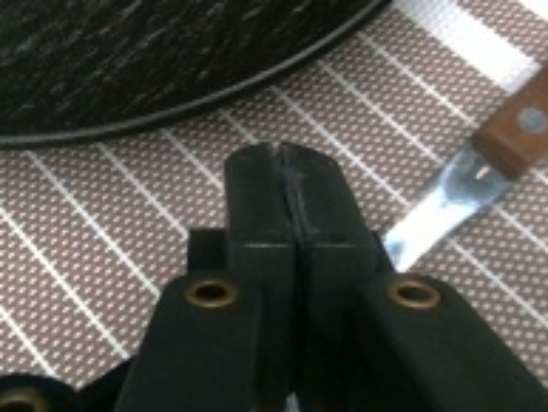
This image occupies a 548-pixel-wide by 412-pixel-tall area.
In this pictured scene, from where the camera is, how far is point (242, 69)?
11.7 centimetres

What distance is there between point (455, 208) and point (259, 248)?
2.75 inches

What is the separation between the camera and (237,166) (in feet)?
0.314

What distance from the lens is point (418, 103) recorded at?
0.468 ft

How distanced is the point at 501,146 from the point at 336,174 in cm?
5.7

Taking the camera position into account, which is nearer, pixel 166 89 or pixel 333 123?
pixel 166 89

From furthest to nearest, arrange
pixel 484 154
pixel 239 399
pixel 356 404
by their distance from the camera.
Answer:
pixel 484 154
pixel 356 404
pixel 239 399

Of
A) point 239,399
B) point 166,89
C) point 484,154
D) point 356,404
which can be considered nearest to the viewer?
point 239,399

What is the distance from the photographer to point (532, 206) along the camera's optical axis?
5.35 inches

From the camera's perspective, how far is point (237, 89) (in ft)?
0.376

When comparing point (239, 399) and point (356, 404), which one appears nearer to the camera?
point (239, 399)

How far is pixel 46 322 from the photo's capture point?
0.122 metres

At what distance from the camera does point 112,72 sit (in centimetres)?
12.1

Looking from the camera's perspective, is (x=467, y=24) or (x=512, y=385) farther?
(x=467, y=24)

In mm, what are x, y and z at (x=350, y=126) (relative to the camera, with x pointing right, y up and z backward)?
(17, 18, -140)

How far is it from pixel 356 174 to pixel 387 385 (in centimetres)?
7.4

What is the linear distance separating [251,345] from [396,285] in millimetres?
21

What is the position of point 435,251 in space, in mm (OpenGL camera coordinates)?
(33, -9, -131)

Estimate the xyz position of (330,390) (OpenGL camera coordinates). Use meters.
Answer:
(0.007, -0.024, -0.081)

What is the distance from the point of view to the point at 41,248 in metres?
0.126

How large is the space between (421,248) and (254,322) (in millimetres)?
72

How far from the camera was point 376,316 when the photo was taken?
0.069m
